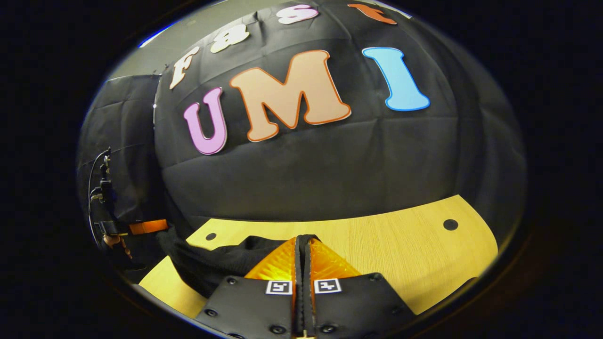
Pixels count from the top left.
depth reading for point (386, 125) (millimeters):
385
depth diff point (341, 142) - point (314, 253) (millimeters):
337
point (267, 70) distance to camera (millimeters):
390
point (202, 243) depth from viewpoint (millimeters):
503
